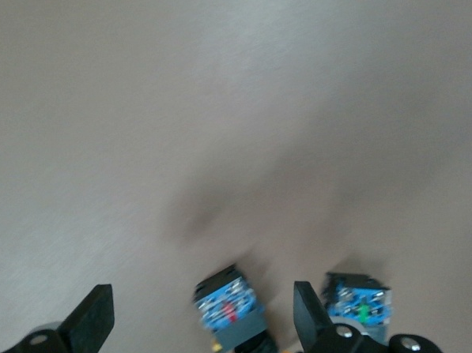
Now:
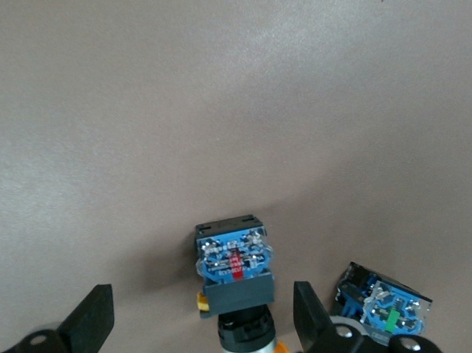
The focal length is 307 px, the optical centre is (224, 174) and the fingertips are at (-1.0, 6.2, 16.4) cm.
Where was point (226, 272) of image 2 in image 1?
[223, 319]
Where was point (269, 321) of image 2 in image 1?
[270, 342]
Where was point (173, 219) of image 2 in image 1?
[176, 288]
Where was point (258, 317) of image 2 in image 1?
[259, 343]
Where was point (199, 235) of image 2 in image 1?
[197, 297]
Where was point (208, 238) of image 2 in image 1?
[203, 298]
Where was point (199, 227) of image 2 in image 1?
[197, 287]
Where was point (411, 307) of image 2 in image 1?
[376, 298]
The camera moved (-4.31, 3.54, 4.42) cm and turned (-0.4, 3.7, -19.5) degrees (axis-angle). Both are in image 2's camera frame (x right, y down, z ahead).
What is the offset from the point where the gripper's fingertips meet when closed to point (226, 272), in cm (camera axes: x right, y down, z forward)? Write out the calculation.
In image 1: (223, 319)
Lens distortion: small
Without the rotation = (223, 319) rotated by (0.4, -3.7, 19.5) degrees = (155, 305)
Parallax in x = 155 − 226 = -71 px
Pixels from centre = 155 − 224 = -69 px
Depth = (focal length × move right − pixels from centre × move ahead) / parallax = (307 × (-4.31) − (-69) × 4.42) / (-71) = (-1323.17 − (-304.98)) / (-71) = -1018.19 / (-71) = 14.3 cm
Right of the camera = (x − centre x) × depth / focal length = (226 − 224) × 14.3 / 307 = 0.1 cm
Down from the camera = (y − centre y) × depth / focal length = (272 − 174) × 14.3 / 307 = 4.6 cm
Offset = (right, down, depth) − fingertips = (0.1, 4.6, 14.3) − (-1.0, 6.2, 16.4) = (1.1, -1.6, -2.1) cm
Between the fingers? maybe
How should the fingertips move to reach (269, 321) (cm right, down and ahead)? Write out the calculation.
In image 1: (270, 342)
Lens distortion: small
Without the rotation = (270, 342) rotated by (0.4, -3.7, 19.5) degrees = (192, 341)
Parallax in x = 192 − 269 = -77 px
Pixels from centre = 192 − 224 = -32 px
Depth = (focal length × move right − pixels from centre × move ahead) / parallax = (307 × (-4.31) − (-32) × 4.42) / (-77) = (-1323.17 − (-141.44)) / (-77) = -1181.73 / (-77) = 15.3 cm
Right of the camera = (x − centre x) × depth / focal length = (269 − 224) × 15.3 / 307 = 2.2 cm
Down from the camera = (y − centre y) × depth / focal length = (321 − 174) × 15.3 / 307 = 7.3 cm
Offset = (right, down, depth) − fingertips = (2.2, 7.3, 15.3) − (-1.0, 6.2, 16.4) = (3.2, 1.1, -1.1) cm
Between the fingers? maybe
